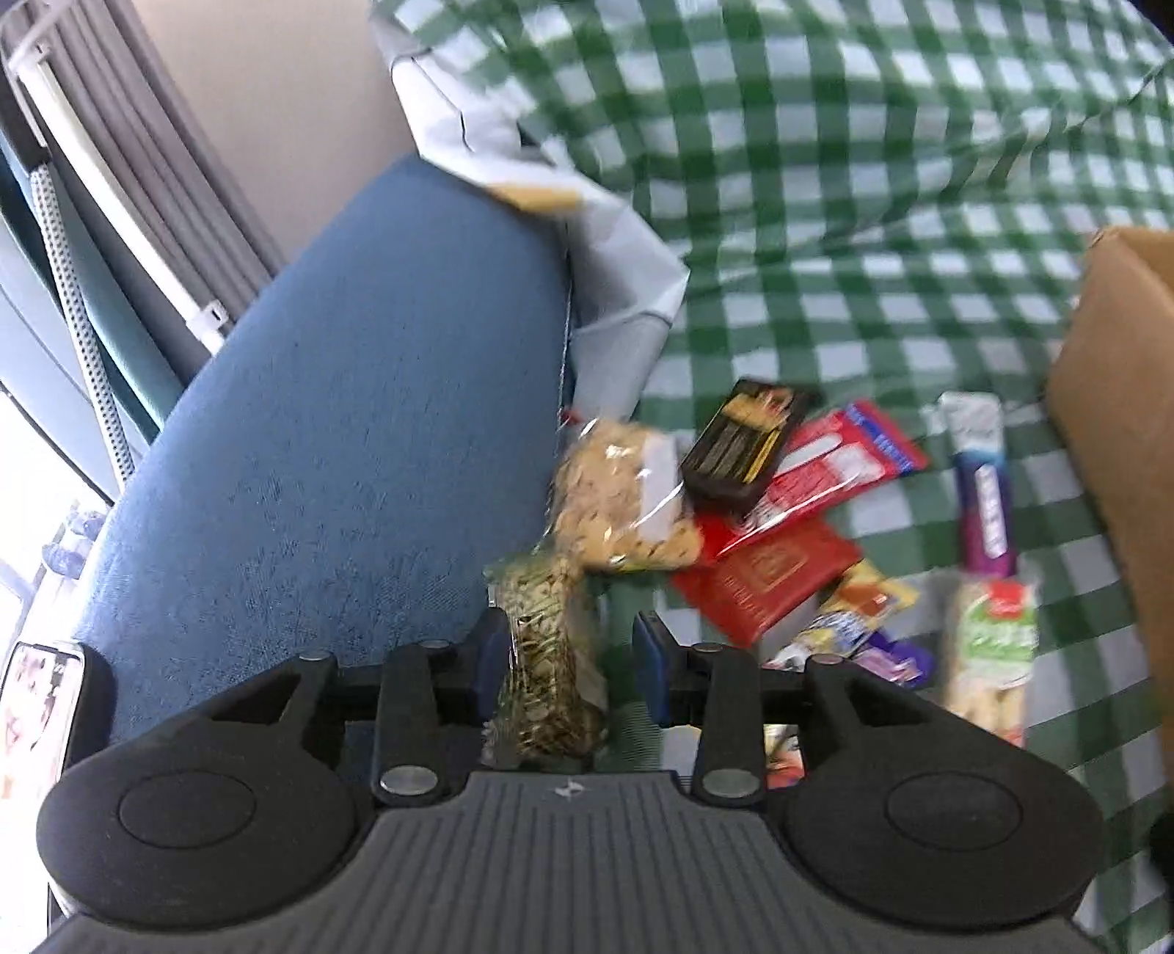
If the robot picked up the green check cloth at pixel <882, 187> and carried it over to the cookie bag at pixel <621, 514>, would it move up or down in the image?
Answer: Down
The red packet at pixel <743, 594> doesn't move. Which direction in the frame, up or down, does the green check cloth at pixel <882, 187> have to travel to reach it?
Answer: Down
Is the cookie bag at pixel <621, 514> to the left or right of the green check cloth at pixel <882, 187> in the image?
Answer: Left
